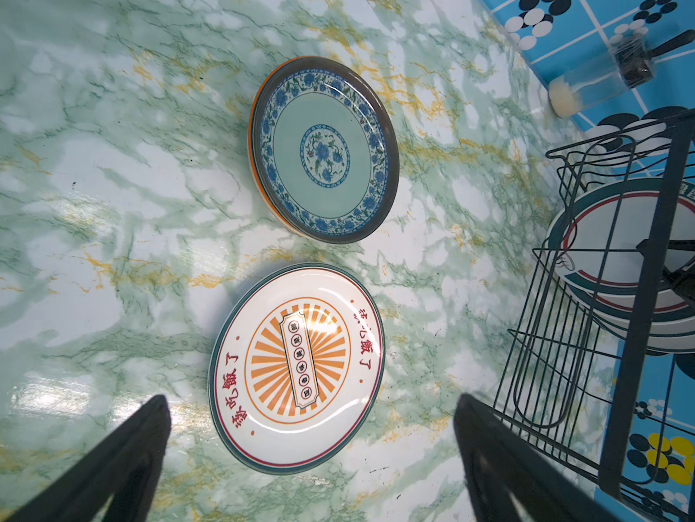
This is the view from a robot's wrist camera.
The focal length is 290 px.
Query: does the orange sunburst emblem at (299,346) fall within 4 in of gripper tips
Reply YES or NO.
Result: NO
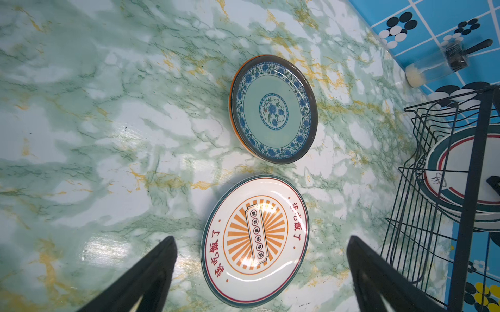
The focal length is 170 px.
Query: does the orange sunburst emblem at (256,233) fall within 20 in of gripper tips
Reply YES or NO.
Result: YES
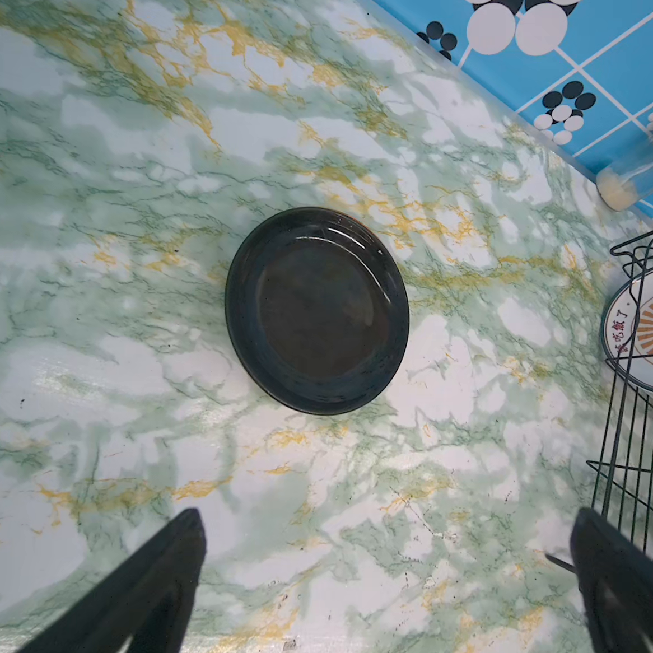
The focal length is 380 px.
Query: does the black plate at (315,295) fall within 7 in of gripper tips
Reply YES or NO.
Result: NO
